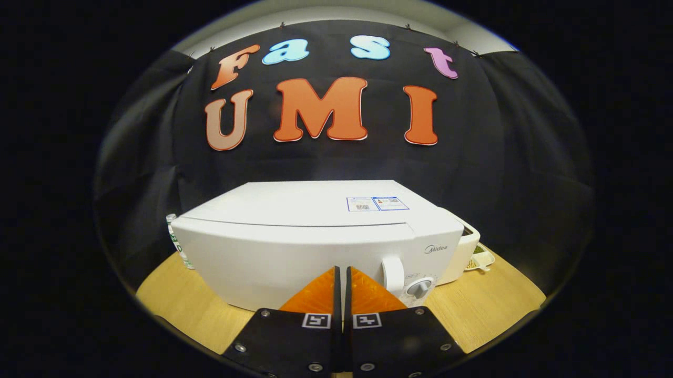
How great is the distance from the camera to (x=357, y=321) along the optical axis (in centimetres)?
6.4

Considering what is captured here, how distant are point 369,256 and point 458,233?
104 millimetres

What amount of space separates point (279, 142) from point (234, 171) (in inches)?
9.94

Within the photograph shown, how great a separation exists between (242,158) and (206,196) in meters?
0.34

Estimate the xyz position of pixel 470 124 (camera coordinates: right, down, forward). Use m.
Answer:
(0.586, -0.372, 0.548)

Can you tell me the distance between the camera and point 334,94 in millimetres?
524

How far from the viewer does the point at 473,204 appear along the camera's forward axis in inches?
25.20

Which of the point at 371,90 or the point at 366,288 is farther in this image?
the point at 371,90

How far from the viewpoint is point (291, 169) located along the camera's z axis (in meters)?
0.61

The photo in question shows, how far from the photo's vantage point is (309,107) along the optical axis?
1.766 ft

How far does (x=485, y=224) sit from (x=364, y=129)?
81.1 cm

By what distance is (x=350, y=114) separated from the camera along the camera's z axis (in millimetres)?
553

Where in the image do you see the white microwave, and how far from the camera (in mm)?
(315,247), 145 mm

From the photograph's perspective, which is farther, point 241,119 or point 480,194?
point 480,194

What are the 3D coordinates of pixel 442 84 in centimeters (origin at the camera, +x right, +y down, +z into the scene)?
(44.9, -56.9, 49.8)

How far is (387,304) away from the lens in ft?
0.27

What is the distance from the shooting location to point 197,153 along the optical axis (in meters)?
0.60

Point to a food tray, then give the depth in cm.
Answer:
(480,259), 34.1 cm

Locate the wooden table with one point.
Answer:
(173, 294)
